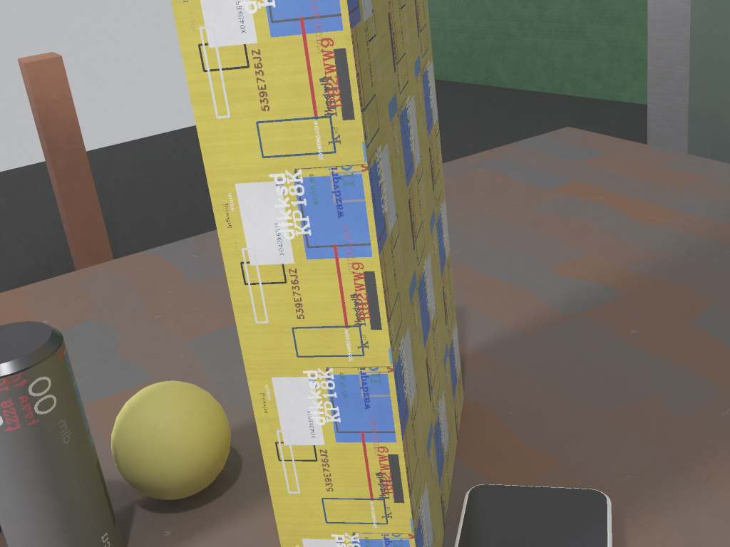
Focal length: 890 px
**Question:** i need the depth for the ball at column 170, row 440
Give it in centimeters. Tell me briefly.
**Answer:** About 47.5 cm from the camera.

**Question:** Of point column 284, row 156 and point column 182, row 385, is the latter farther from the camera? Yes or no?
**Answer:** Yes.

**Question:** Any idea how far point column 712, row 425 is from the ball at column 170, row 440 in centimeters? Answer in a sentence.
**Answer:** I get 30.7 cm.

**Question:** depth of point column 45, row 538
Give it in centimeters. Tell me briefly.
**Answer:** Roughly 42.7 cm from the viewpoint.

**Question:** Depth of point column 676, row 323 from the viewer in centimeters? Answer in a sentence.
**Answer:** The depth is 62.8 cm.

**Question:** Depth estimate for point column 430, row 313, please. Give it in centimeters. Tell me briefly.
**Answer:** Roughly 43.8 cm.

**Question:** How far off is point column 712, row 425 from whoever took this picture in centimeters? Answer in a sentence.
**Answer:** I'd say 51.3 cm.

**Question:** What is the Euclidean distance between point column 284, row 156 and point column 430, row 313 in centimeters? Tell me briefly.
**Answer:** roughly 15.5 cm

